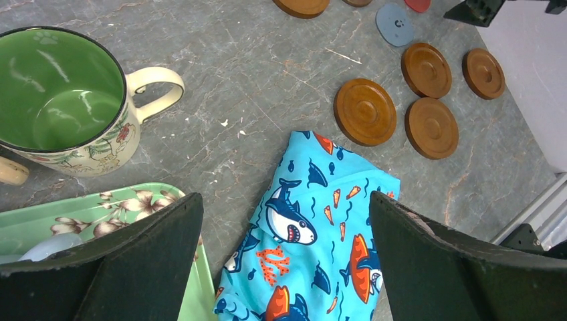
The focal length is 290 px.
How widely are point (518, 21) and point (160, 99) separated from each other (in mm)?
798

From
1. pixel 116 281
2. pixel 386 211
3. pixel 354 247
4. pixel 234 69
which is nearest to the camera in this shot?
pixel 116 281

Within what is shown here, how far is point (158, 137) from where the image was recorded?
1.109 feet

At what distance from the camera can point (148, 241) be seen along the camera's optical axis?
0.296 feet

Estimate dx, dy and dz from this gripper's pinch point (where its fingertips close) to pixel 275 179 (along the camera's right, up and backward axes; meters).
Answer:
(-0.013, -0.003, -0.200)

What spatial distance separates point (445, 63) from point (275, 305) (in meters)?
0.513

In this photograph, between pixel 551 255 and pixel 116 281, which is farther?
pixel 551 255

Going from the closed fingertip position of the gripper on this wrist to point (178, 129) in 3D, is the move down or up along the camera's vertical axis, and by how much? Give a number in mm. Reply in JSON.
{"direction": "up", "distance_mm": 57}

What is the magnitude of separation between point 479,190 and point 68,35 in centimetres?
60.9

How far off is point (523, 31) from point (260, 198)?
74.5 cm

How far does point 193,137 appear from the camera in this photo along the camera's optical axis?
13.88 inches

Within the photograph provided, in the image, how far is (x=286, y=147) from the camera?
39.4 centimetres

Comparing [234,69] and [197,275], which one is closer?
[197,275]

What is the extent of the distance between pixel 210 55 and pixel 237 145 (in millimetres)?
128

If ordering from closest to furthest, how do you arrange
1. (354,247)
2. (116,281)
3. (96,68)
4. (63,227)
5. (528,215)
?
(116,281) < (96,68) < (63,227) < (354,247) < (528,215)

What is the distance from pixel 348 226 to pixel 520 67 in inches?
24.01

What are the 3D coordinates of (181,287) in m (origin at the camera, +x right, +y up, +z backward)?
(-0.044, -0.052, -0.118)

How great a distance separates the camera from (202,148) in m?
0.354

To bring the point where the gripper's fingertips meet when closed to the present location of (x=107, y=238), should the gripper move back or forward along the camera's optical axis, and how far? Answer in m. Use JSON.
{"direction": "back", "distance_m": 0.060}

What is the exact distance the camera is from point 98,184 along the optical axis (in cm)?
30.6

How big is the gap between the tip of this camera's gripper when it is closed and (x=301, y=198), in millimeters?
194

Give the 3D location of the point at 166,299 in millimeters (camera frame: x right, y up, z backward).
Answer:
(-44, -50, -103)

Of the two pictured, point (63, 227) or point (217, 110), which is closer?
point (63, 227)

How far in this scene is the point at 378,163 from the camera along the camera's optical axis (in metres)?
0.443

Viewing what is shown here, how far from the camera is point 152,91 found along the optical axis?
0.346 m

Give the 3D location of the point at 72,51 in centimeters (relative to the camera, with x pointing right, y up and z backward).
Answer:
(-18.2, 9.3, -24.1)

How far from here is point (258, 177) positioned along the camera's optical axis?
0.371 m
